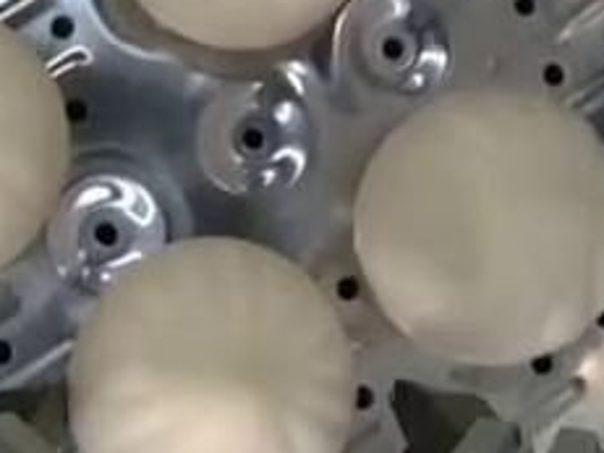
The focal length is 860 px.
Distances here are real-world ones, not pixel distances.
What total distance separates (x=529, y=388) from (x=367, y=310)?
5.3 centimetres

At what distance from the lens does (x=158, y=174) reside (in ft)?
0.806

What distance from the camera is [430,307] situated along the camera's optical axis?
8.97 inches

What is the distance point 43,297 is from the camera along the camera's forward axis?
0.779 feet

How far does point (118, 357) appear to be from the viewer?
20.1cm

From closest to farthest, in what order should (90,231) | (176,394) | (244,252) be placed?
1. (176,394)
2. (244,252)
3. (90,231)

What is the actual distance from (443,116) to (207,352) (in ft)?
0.295

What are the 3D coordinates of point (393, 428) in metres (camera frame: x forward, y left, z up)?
(0.261, -0.026, -0.059)

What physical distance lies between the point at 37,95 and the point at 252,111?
0.068 meters

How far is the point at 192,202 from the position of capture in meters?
0.247

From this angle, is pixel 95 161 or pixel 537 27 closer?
pixel 95 161

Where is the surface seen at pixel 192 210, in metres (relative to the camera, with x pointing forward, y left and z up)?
(0.247, 0.032, 0.005)

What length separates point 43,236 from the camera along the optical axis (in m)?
0.238

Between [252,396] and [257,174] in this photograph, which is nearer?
[252,396]

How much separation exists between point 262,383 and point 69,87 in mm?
105

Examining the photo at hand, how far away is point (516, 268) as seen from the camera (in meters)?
0.220

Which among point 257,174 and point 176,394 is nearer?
point 176,394

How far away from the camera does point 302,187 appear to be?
0.830 ft

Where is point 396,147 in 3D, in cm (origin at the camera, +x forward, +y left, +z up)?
(23.8, -2.5, 2.2)

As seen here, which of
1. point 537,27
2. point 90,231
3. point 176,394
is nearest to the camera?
point 176,394

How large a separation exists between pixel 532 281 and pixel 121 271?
0.110m

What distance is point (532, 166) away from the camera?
0.725 ft

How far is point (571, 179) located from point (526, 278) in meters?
0.027
